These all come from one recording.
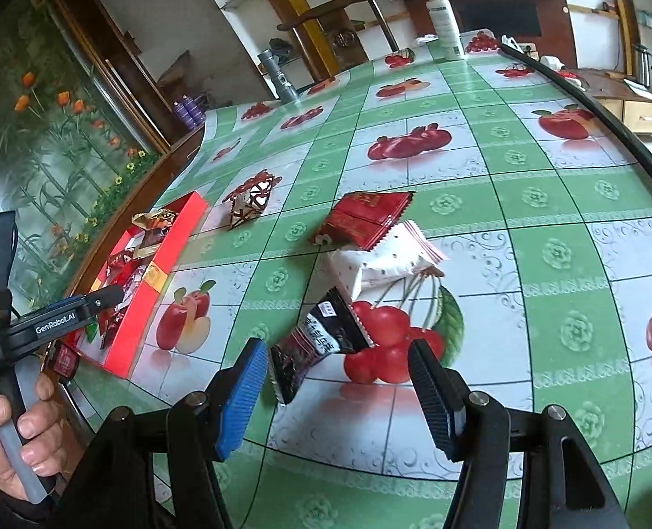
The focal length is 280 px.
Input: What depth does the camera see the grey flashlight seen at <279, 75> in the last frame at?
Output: 564 millimeters
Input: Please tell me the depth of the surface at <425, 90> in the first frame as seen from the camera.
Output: 336 millimeters
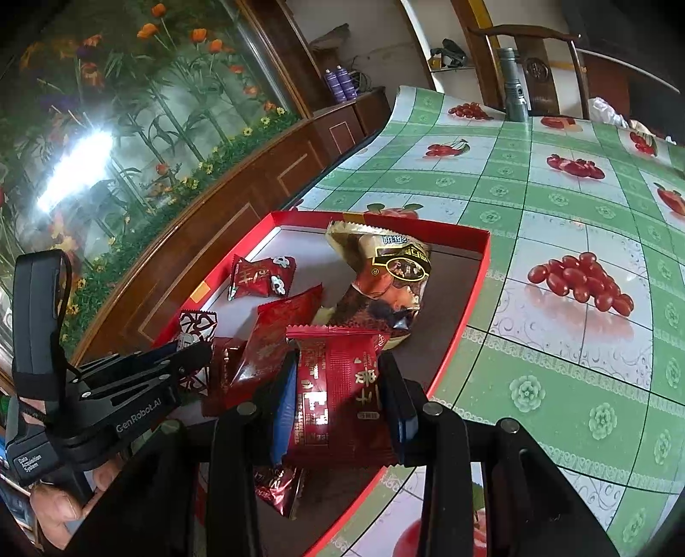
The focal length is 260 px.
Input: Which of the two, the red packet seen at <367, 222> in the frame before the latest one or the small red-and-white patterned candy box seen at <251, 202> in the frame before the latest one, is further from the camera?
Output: the small red-and-white patterned candy box
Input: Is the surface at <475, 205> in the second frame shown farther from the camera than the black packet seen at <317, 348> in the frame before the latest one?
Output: yes
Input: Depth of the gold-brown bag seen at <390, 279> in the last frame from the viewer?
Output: 144 millimeters
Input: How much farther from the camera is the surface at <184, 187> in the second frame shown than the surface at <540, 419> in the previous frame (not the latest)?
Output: 766 millimeters
